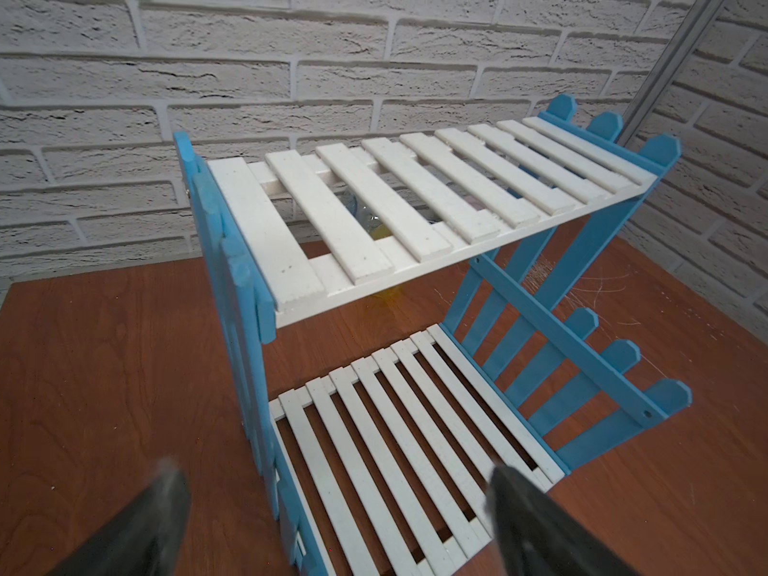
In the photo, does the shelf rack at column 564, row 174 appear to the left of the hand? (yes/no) No
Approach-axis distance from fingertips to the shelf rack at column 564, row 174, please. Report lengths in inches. 5.9
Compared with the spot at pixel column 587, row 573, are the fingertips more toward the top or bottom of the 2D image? Top
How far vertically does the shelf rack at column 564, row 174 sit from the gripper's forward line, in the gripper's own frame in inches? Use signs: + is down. -2.4
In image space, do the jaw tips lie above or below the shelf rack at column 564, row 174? Below
